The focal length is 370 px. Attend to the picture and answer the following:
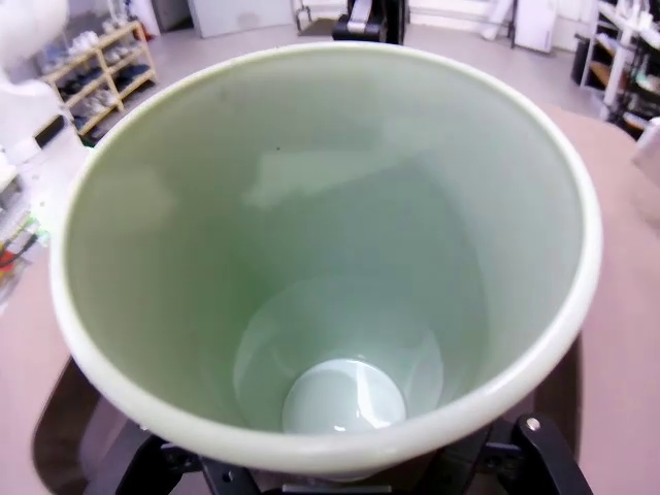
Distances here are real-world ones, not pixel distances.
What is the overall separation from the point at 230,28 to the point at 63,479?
13.542 ft

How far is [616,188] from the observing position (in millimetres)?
278

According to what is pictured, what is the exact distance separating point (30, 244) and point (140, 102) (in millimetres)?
2569

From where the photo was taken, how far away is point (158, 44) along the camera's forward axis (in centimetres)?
356.6

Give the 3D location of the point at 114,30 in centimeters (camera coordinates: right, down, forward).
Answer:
(-175.1, -179.7, 221.7)

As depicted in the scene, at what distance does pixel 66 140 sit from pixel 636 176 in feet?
2.309

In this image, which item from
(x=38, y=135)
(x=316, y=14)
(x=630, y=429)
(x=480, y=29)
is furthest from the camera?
(x=316, y=14)

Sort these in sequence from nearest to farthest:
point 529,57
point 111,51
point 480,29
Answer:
1. point 111,51
2. point 529,57
3. point 480,29

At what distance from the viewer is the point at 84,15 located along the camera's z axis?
7.054 ft

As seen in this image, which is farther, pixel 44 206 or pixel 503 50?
pixel 503 50

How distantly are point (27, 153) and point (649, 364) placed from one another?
26.57 inches

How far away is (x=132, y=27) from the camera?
225.2cm

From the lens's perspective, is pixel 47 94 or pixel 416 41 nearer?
pixel 47 94

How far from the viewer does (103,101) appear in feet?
7.602

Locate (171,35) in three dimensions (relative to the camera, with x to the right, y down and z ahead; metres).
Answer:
(-2.024, -2.733, 3.759)

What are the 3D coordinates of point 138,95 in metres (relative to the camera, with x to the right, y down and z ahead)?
(-1.622, -1.329, 2.596)

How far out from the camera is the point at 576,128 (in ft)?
1.120

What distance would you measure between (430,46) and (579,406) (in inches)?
123.19

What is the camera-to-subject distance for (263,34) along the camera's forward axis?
317.9cm

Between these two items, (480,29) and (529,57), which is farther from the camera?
(480,29)

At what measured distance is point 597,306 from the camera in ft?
0.681

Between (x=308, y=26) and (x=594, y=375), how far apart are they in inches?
152.32

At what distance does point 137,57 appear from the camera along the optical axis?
8.466ft
